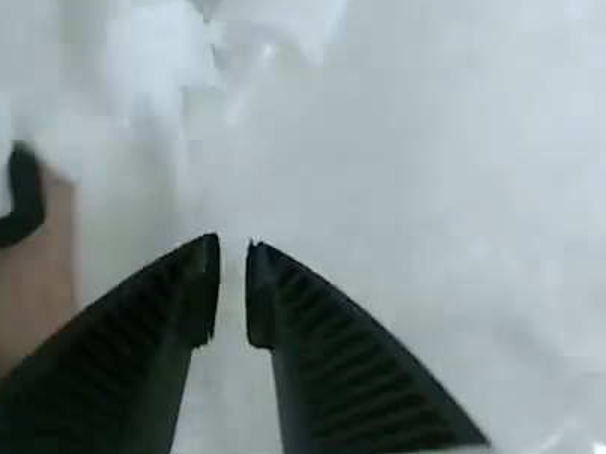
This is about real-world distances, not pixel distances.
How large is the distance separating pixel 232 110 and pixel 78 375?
0.07 m

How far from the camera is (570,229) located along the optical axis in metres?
0.15

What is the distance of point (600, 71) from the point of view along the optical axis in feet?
0.50

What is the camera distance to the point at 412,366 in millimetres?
104

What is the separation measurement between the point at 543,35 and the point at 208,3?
0.07 metres

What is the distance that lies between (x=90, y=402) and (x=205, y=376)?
5.0 cm

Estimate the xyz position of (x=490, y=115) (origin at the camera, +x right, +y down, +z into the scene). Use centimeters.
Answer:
(4.1, -2.5, 14.9)

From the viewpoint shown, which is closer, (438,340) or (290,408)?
(290,408)

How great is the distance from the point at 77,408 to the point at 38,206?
6.6cm

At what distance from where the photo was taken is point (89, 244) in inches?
5.73

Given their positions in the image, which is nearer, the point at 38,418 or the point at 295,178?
the point at 38,418

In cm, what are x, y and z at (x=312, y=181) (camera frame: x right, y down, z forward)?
(0.2, -1.0, 14.5)

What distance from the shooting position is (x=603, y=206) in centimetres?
14.8

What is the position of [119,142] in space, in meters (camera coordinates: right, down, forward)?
(-0.040, -0.019, 0.147)

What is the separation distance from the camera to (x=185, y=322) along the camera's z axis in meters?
0.12

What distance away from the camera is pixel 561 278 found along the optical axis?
14.6cm

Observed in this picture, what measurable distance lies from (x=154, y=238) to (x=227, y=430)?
43mm

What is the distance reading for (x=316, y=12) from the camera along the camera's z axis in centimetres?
14.9

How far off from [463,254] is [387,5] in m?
0.06

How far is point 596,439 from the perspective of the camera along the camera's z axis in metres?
0.14
